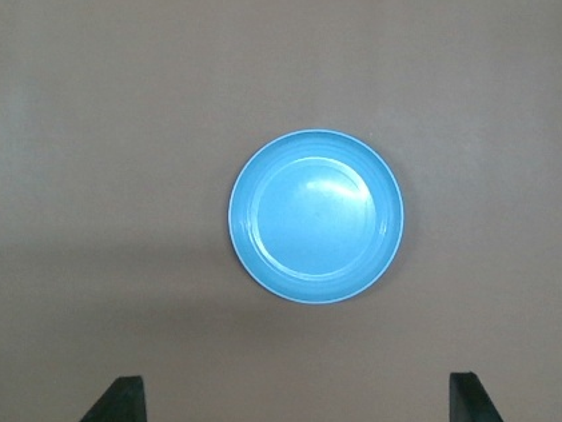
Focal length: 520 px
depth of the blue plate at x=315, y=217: 23.7 inches
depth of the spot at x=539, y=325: 23.0 inches
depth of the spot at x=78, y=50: 24.7 inches
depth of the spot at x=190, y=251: 24.4 inches
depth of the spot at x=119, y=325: 24.8 inches
